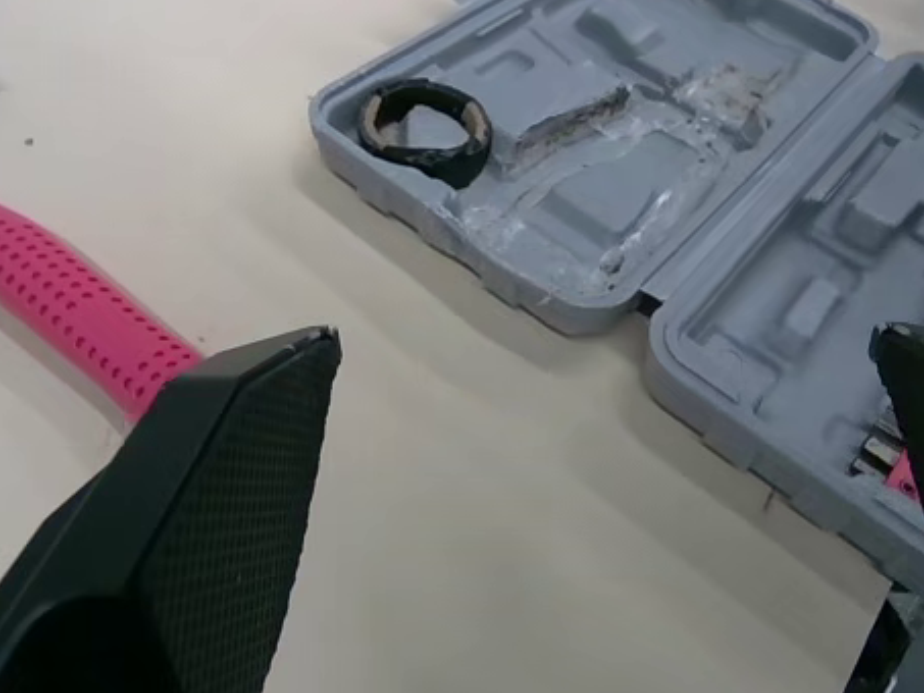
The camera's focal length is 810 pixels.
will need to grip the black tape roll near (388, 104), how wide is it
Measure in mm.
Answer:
44 mm.
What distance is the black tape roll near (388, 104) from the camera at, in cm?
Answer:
26.7 cm.
